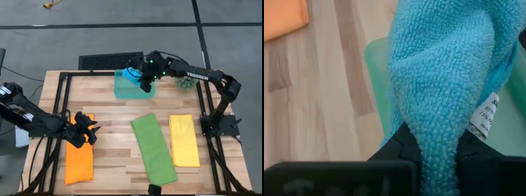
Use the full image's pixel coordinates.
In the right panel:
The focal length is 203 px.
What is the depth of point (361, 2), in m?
0.38
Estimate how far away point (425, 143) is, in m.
0.08
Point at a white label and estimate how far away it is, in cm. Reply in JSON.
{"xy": [484, 116], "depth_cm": 10.4}
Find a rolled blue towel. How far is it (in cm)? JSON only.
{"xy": [453, 52], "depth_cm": 9.0}
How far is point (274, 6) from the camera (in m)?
0.38
